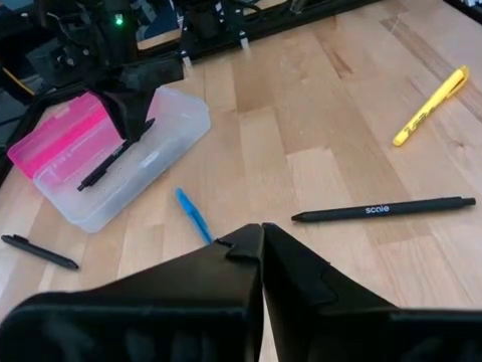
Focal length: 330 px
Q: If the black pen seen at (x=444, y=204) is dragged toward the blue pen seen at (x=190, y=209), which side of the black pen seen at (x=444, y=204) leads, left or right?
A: Left.
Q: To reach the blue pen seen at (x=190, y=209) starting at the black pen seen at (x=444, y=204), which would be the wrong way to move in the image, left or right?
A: Right.
